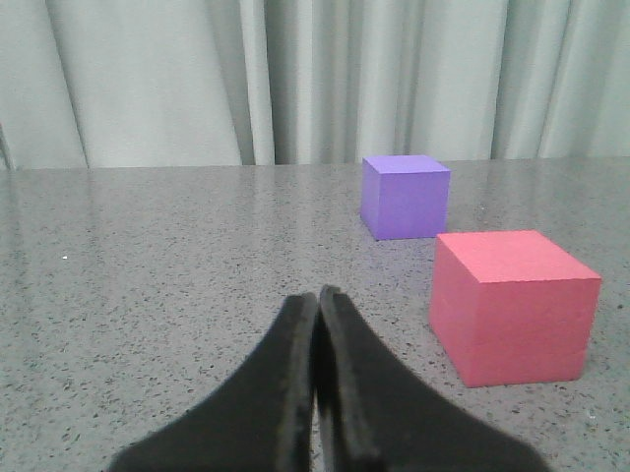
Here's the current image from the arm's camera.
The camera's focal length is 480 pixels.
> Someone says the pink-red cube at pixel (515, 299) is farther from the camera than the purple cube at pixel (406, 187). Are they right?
no
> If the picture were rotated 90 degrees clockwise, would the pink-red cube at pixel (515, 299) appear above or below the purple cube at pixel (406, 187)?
below
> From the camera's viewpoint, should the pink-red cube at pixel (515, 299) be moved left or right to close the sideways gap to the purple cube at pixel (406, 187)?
left
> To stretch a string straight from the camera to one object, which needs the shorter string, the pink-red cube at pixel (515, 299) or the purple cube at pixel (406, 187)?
the pink-red cube
